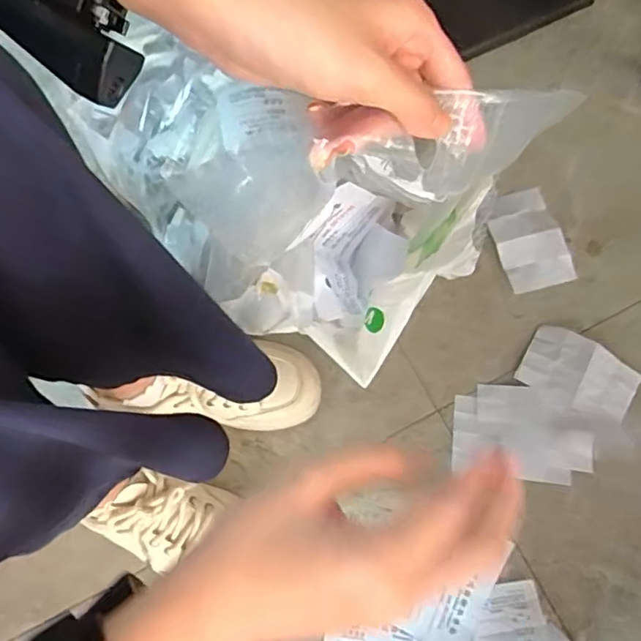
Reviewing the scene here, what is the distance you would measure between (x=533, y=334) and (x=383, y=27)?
1.624ft

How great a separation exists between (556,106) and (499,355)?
389 mm

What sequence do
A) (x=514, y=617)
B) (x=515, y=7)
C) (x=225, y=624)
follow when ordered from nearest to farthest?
1. (x=225, y=624)
2. (x=514, y=617)
3. (x=515, y=7)

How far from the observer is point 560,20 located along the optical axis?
0.809m

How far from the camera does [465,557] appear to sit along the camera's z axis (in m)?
0.216

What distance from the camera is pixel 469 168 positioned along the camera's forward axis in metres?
0.302

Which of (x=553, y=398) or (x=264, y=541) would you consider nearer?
(x=264, y=541)

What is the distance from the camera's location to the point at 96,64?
0.849 ft

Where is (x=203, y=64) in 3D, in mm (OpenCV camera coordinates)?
(-113, -247, 563)

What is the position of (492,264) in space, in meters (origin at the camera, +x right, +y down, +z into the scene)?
(0.203, -0.066, 0.689)

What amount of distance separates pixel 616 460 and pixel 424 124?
0.504 meters

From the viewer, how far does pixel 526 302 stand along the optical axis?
683 mm

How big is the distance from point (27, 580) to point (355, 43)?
2.001 ft

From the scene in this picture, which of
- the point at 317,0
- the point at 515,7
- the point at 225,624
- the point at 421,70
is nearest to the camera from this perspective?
the point at 225,624

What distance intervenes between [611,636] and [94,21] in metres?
0.670

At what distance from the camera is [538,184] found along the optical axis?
72.3cm

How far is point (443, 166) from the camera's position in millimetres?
289

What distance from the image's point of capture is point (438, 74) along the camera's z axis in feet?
0.879

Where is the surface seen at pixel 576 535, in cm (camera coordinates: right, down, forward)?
(26.5, 22.2, 60.1)

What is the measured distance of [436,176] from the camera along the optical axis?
0.291 metres

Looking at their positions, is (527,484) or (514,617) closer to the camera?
(514,617)

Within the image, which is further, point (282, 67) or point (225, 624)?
point (282, 67)

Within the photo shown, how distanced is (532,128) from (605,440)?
43.0 centimetres
